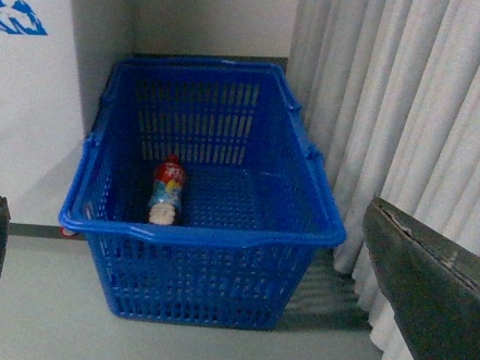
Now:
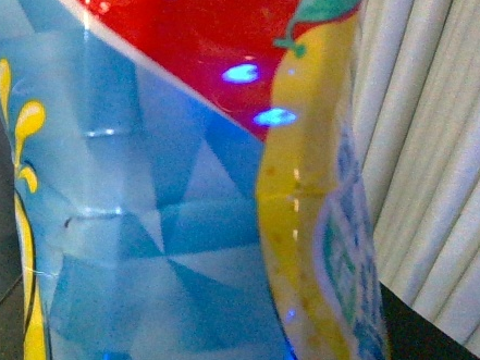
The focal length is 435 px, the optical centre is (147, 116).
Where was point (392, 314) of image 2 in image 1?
on the gripper
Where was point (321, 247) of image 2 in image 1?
moved
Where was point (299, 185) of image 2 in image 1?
moved
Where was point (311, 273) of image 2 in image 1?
moved
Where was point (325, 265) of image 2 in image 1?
moved
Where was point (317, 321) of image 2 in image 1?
moved
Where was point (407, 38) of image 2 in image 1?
out of view
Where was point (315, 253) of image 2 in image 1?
moved
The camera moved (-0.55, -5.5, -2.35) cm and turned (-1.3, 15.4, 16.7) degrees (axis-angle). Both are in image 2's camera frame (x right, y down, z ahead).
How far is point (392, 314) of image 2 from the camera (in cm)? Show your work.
Same point in image 1: it moves with the camera, so can't triangulate
Depth ≈ 6.5 cm
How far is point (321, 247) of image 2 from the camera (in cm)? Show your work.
Same point in image 1: it moved, so can't triangulate
Depth ≈ 6.7 cm
